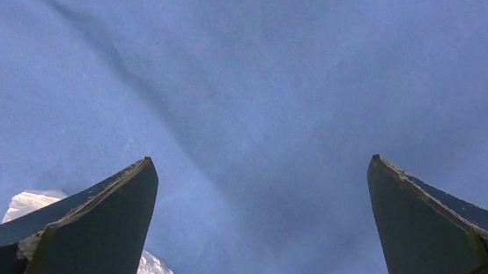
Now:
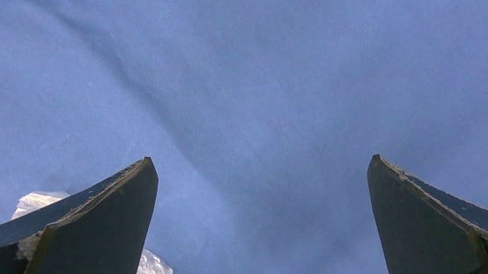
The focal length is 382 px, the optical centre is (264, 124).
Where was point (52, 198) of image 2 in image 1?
[47, 198]
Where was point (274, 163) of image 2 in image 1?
[280, 161]
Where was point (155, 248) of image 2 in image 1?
[155, 249]
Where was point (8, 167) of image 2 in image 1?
[1, 164]
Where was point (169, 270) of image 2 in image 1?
[169, 273]
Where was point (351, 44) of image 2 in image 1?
[365, 34]
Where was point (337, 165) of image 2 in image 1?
[348, 163]
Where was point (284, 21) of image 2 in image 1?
[293, 9]
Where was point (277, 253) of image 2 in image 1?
[282, 256]
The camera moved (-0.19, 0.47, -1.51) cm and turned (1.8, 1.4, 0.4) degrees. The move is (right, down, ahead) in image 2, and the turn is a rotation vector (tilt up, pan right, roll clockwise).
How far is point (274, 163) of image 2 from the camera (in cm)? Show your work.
Same point in image 1: (280, 161)
Lens distortion: small
Without the rotation = (280, 161) rotated by (-1.8, -1.4, -0.4) degrees = (271, 173)
Parallax in y = 173 − 163 = 10 px
Pixels from centre = 173 − 124 = 49 px
Depth = (focal length × move down − pixels from centre × move ahead) ÷ parallax = (382 × 0.47 − 49 × (-1.51)) ÷ 10 = (179.54 − (-73.99)) ÷ 10 = 253.53 ÷ 10 = 25.4 cm
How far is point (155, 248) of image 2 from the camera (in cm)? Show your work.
Same point in image 1: (155, 249)
Lens distortion: small
Without the rotation = (155, 249) rotated by (-1.8, -1.4, -0.4) degrees = (145, 264)
Parallax in y = 264 − 248 = 16 px
Pixels from centre = 264 − 124 = 140 px
Depth = (focal length × move down − pixels from centre × move ahead) ÷ parallax = (382 × 0.47 − 140 × (-1.51)) ÷ 16 = (179.54 − (-211.4)) ÷ 16 = 390.94 ÷ 16 = 24.4 cm
